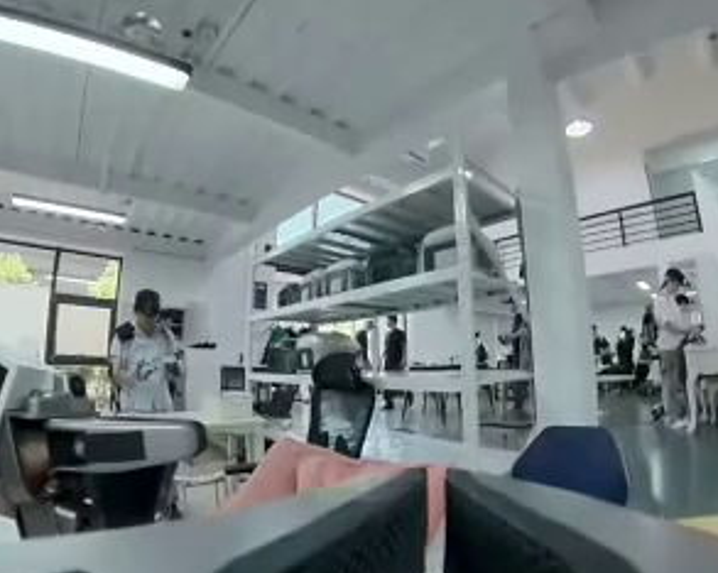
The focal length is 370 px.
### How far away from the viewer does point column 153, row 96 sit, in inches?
95.0 inches.

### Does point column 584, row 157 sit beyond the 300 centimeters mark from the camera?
Yes.

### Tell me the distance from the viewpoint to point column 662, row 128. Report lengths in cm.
539.4 centimeters.

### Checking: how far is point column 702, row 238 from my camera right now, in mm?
4795 millimeters.

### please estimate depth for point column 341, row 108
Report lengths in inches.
102.9 inches.

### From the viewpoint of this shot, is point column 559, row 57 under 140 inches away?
Yes.

